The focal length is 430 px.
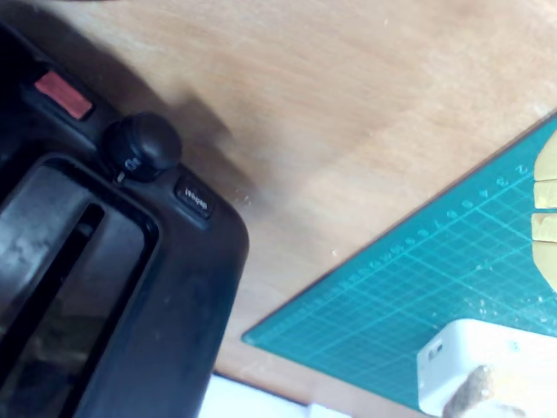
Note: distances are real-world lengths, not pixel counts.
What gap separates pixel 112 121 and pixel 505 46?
0.22 m

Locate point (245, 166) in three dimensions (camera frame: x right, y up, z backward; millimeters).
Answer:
(-25, 32, -323)

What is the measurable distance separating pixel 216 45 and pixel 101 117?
7.7 cm

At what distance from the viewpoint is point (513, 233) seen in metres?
0.32

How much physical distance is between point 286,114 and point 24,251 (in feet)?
0.55

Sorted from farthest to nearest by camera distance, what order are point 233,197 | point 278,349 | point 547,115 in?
point 278,349 → point 233,197 → point 547,115

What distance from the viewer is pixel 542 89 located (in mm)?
236

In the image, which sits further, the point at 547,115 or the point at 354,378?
the point at 354,378

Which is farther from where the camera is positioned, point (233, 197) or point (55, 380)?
point (233, 197)

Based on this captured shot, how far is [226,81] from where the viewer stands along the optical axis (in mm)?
272

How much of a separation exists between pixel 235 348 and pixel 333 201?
12.73 inches

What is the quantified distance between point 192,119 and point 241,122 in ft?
0.11

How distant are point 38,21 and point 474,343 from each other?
426mm

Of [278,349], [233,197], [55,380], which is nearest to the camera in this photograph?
[55,380]

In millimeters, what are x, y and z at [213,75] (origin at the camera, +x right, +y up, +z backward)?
(-40, 83, -270)

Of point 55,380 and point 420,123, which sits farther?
point 420,123

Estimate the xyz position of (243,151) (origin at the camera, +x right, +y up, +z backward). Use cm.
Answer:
(-2.6, 4.2, -31.2)

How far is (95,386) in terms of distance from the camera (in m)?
0.20

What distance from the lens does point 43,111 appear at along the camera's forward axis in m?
0.22

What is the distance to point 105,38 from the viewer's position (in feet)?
0.87

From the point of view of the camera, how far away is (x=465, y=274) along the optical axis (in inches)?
14.30

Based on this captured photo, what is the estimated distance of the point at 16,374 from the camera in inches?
6.95

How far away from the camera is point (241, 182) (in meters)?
0.34
